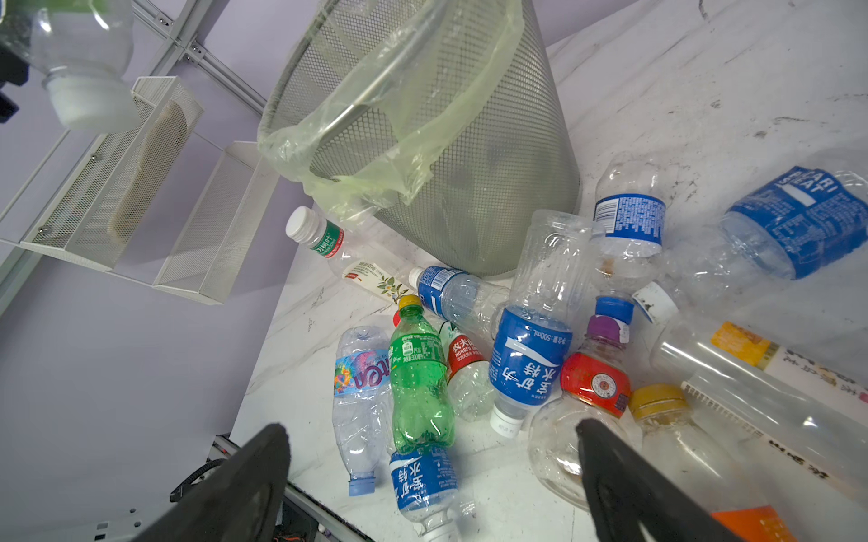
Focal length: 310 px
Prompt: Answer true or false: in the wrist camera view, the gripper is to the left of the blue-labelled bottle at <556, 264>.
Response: true

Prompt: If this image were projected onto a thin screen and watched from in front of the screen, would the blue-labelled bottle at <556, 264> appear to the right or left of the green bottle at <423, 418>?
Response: right

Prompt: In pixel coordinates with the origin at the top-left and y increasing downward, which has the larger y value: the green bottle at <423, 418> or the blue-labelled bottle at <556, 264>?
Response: the green bottle

